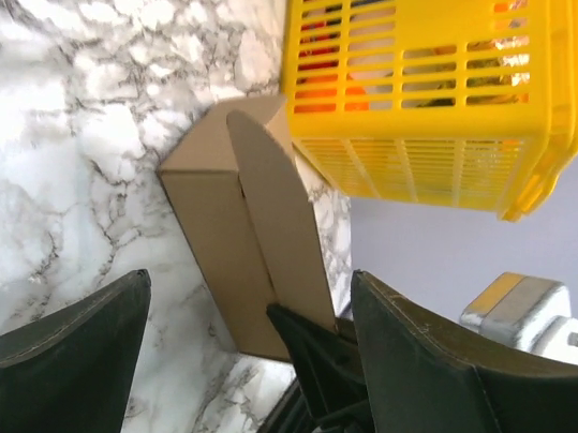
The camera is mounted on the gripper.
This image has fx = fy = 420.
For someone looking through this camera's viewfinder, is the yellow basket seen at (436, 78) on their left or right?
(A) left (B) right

B

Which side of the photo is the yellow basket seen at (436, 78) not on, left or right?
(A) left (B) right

A

